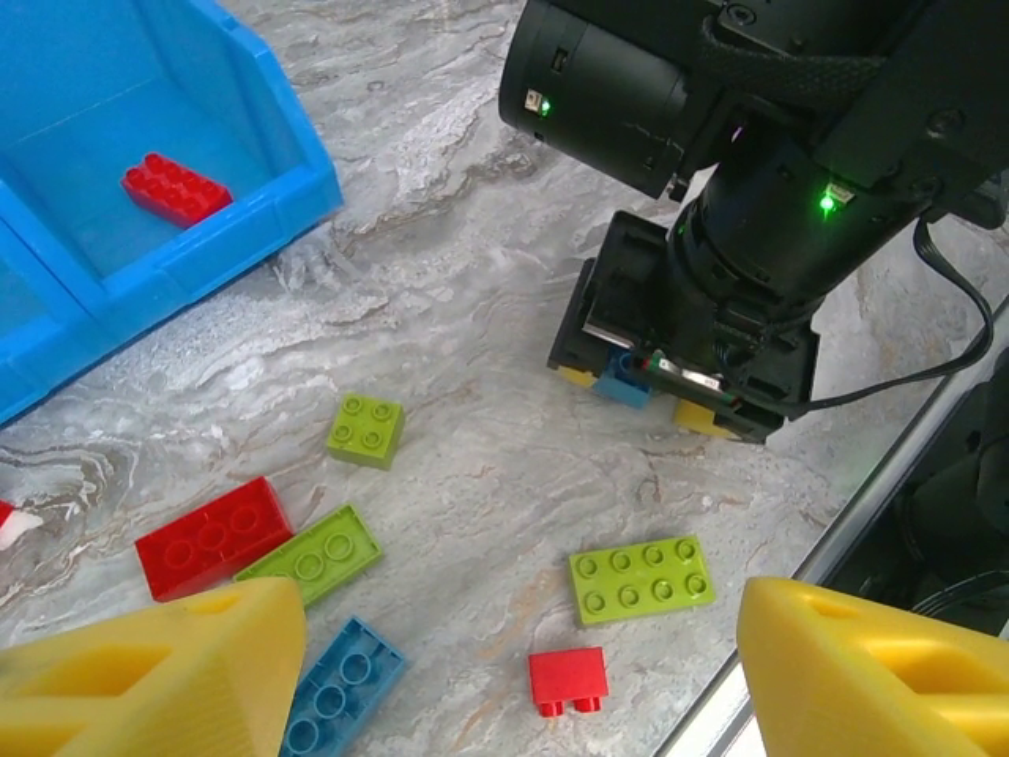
The lime green lego near (656, 576) and the light blue lego near (344, 686) are 5.8 inches apart.
The lime brick near (366, 432) and the blue bin near (111, 82) are 14.0 inches apart.
The longest visible dimension of the lime green lego near (656, 576) is 2.5 inches.
The distance from the camera to the lime brick near (366, 432) is 12.4 inches.
